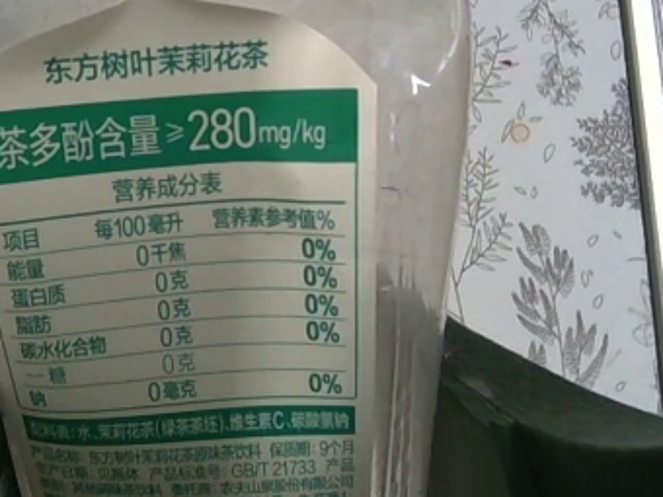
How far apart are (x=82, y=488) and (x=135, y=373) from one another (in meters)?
0.017

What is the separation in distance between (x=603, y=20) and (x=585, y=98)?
34 mm

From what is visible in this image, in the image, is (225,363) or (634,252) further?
(634,252)

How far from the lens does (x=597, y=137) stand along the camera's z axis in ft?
1.099

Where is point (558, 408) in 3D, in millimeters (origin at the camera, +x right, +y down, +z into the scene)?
(23, 16, 83)

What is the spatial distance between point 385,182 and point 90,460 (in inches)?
1.79

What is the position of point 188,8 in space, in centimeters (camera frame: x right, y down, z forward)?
(-1.3, -2.2, 6.9)

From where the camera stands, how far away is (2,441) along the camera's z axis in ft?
0.282

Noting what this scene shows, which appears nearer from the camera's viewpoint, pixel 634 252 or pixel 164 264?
pixel 164 264

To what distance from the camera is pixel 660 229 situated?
13.10 inches

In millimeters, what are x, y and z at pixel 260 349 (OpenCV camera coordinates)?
(-8, 11, 82)

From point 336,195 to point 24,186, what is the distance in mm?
31

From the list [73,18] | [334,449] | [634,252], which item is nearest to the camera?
[73,18]

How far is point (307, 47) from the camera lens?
71 mm

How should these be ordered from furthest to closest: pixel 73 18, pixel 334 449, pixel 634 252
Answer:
1. pixel 634 252
2. pixel 334 449
3. pixel 73 18

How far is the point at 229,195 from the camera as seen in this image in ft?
0.248

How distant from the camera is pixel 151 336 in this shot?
3.16 inches

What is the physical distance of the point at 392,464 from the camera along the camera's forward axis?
9.2 cm

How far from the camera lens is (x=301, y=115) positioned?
0.242 ft

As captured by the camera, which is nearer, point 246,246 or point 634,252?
point 246,246

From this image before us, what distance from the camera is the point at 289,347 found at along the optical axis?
0.271 ft

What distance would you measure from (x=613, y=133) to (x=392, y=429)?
10.87 inches
